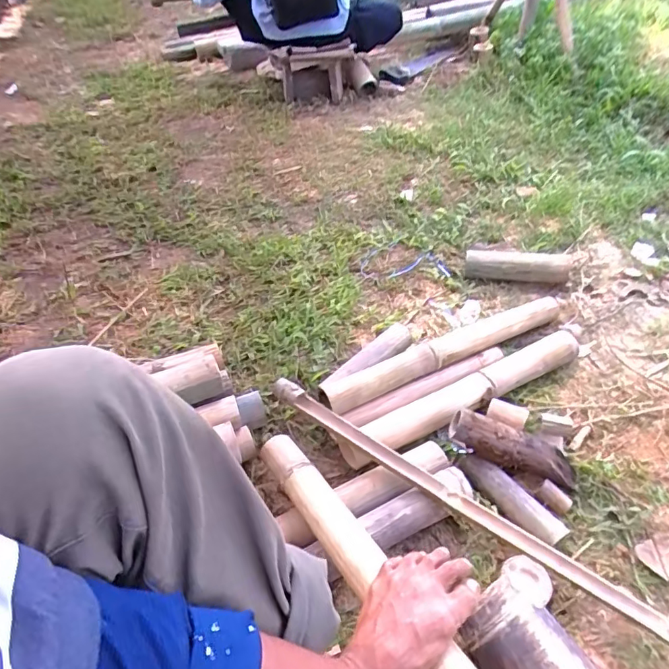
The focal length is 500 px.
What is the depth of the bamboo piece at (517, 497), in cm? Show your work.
Opposite edges: (460, 458), (559, 542)
Real size ≈ 20.4 cm
Size in pixels = √((559 − 460)² + (542 − 458)²) = 130 px
Depth = focal length × real size / size in pixels = 500 × 20.4 / 130 = 78.5 cm
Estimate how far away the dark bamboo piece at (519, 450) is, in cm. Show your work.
Opposite edges: (455, 414), (574, 490)
Real size ≈ 23.3 cm
Size in pixels = √((574 − 455)² + (490 − 414)²) = 141 px
Depth = focal length × real size / size in pixels = 500 × 23.3 / 141 = 82.6 cm
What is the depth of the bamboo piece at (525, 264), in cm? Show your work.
Opposite edges: (464, 263), (570, 270)
Real size ≈ 25.3 cm
Size in pixels = √((570 − 464)² + (270 − 263)²) = 106 px
Depth = focal length × real size / size in pixels = 500 × 25.3 / 106 = 119.3 cm
